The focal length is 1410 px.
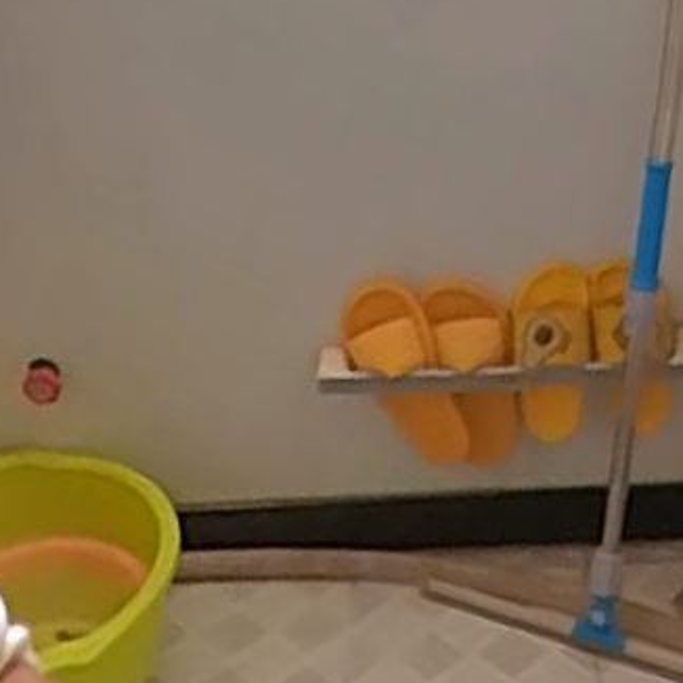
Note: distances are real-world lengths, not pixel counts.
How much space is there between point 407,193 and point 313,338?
0.735ft

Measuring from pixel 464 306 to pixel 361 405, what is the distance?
0.652 ft

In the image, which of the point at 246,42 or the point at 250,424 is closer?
the point at 246,42

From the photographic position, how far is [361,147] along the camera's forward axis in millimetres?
1733

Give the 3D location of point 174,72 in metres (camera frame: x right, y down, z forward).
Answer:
(-0.198, -0.321, 1.670)

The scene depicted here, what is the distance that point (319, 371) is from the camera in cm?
179.8

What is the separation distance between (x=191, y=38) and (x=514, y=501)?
75.1 centimetres

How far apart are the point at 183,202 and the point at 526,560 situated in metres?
0.644

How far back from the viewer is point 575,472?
6.108 ft

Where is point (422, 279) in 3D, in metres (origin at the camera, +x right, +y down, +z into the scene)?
(0.101, -0.077, 1.756)

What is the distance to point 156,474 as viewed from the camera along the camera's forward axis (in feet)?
6.070

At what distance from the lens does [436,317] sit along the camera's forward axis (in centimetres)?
172.1

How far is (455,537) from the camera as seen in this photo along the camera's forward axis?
193.4 cm

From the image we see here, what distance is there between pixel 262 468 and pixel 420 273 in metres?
0.343

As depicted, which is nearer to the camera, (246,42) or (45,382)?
(246,42)

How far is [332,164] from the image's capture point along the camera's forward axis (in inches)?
68.43

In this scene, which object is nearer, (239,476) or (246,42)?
(246,42)

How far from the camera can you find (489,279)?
1.766 meters

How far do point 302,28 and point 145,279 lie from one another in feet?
1.288

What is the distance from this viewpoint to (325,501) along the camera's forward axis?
1921 millimetres

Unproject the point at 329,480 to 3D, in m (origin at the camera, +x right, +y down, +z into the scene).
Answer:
(-0.015, 0.183, 1.862)
